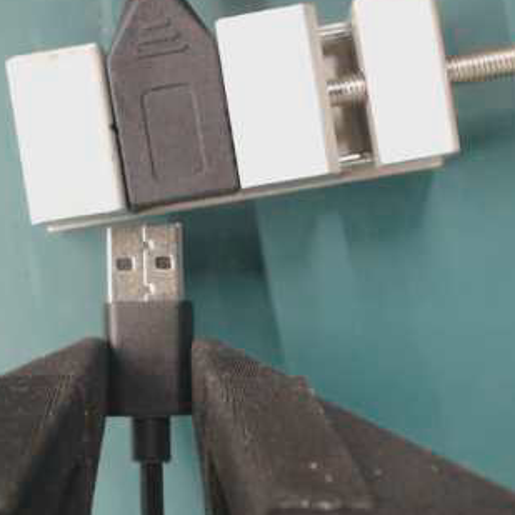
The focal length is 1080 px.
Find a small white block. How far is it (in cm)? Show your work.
Pixel: (59, 89)
Endpoints: (52, 50), (79, 217)
Apparent span = sqrt((79 - 52)**2 + (217 - 50)**2) = 169 px
True span ~ 2.3 cm
Distance from the camera = focal length * true span / apparent span = 1080 * 2.3 / 169 = 14.7 cm
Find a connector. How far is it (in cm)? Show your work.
Pixel: (149, 314)
Endpoints: (150, 225), (150, 417)
Apparent span = 417 - 225 = 192 px
True span ~ 2.9 cm
Distance from the camera = focal length * true span / apparent span = 1080 * 2.9 / 192 = 16.3 cm
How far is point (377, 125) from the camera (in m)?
0.149
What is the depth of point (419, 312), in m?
0.168
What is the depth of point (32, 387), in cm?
12.3
